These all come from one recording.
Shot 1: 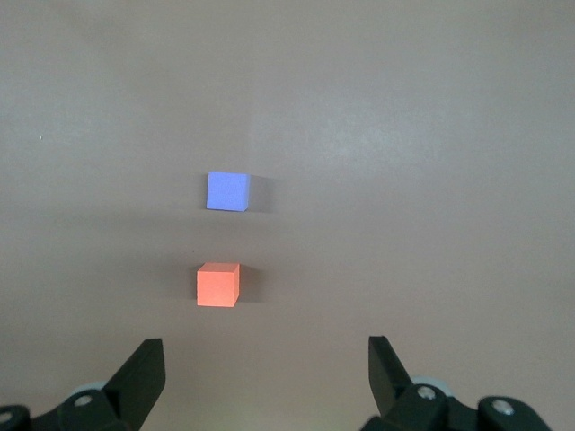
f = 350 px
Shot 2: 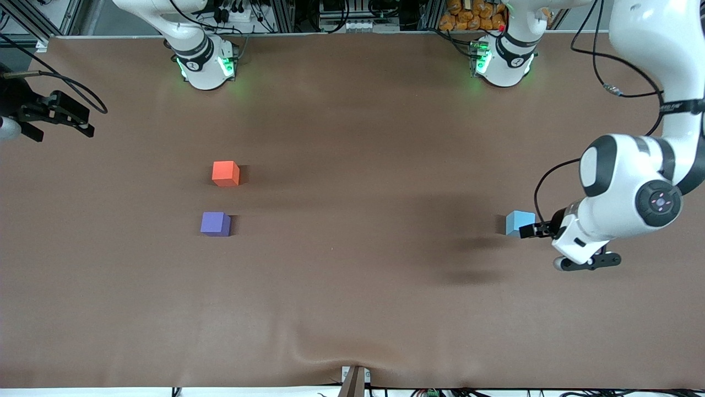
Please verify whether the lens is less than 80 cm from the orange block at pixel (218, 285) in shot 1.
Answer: yes
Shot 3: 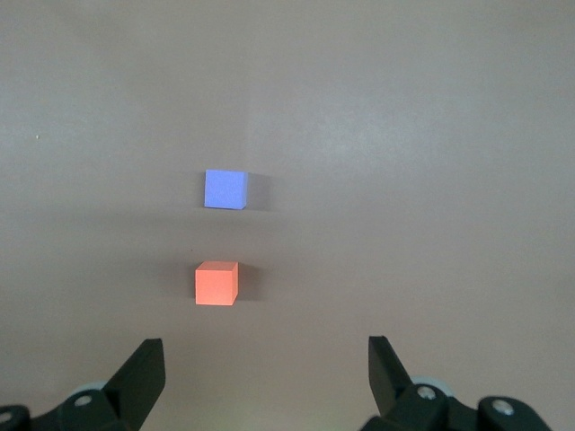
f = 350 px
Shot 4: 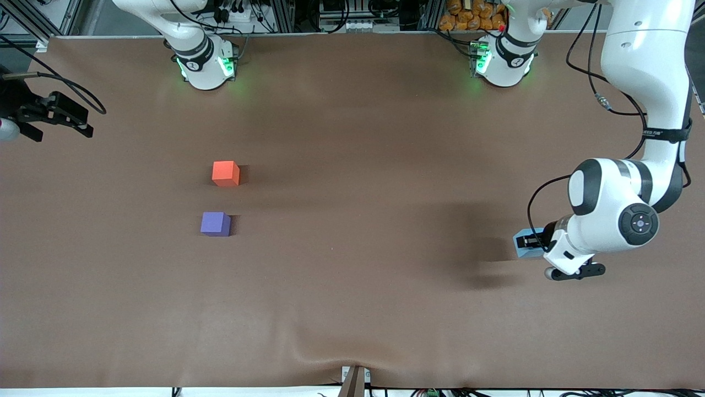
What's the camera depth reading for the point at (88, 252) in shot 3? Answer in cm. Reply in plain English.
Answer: The z-distance from the camera to the point at (88, 252) in shot 3 is 63.8 cm.
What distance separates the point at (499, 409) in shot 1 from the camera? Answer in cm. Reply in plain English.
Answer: The camera sees the point at (499, 409) in shot 1 at a depth of 9.4 cm.
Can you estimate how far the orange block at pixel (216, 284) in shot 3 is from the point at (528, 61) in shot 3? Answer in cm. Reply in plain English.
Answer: The actual distance between the point at (528, 61) in shot 3 and the orange block at pixel (216, 284) in shot 3 is close to 64.0 cm.
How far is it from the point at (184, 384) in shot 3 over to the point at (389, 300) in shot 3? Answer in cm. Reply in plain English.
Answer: The 3D distance between the point at (184, 384) in shot 3 and the point at (389, 300) in shot 3 comes to 42.7 cm.
